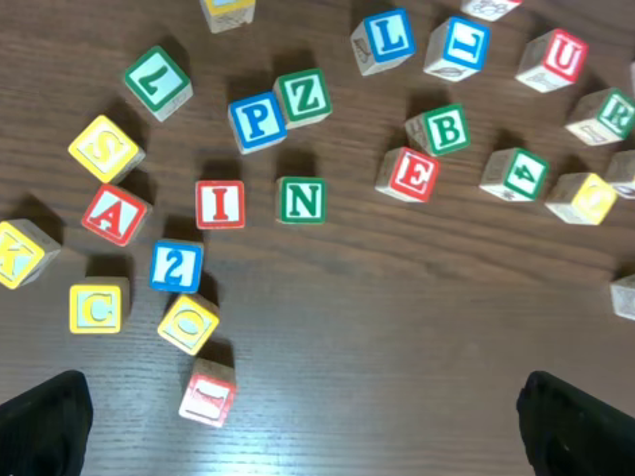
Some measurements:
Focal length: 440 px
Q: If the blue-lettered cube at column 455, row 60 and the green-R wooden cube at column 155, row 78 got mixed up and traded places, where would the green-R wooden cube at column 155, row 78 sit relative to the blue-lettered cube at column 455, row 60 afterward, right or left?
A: right
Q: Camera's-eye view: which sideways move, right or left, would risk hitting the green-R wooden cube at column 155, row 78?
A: left
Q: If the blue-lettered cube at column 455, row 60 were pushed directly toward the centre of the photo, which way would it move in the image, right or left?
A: left
